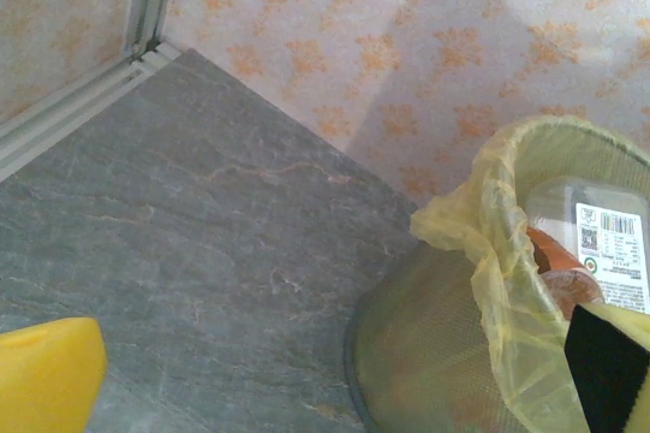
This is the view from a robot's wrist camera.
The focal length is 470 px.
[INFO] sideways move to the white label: Right by 0.218 m.
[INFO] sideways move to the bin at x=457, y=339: Right by 0.090 m.
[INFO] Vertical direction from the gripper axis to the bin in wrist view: Down.
